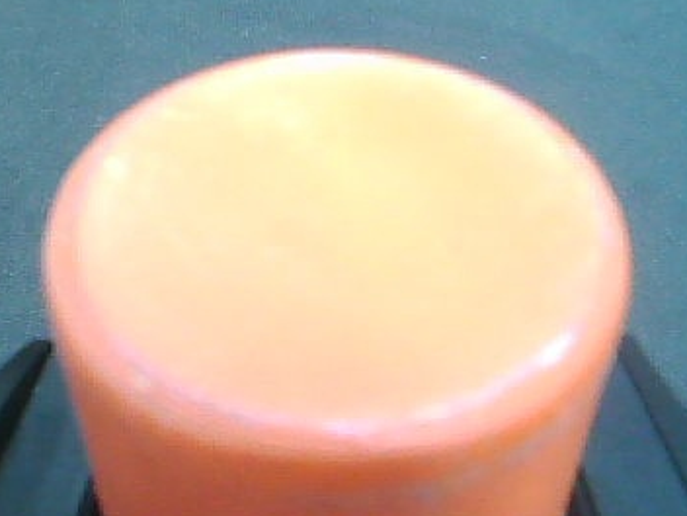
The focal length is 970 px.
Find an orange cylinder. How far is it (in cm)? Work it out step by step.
Location: (340, 288)
Edge pixels: (55, 343), (617, 343)
Size in pixels = 617 - 55 = 562 px
Real size: about 4.3 cm
Distance = focal length * real size / size in pixels = 970 * 4.3 / 562 = 7.4 cm
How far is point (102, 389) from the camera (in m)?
0.07
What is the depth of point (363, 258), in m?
0.08
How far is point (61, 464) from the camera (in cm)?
9.0
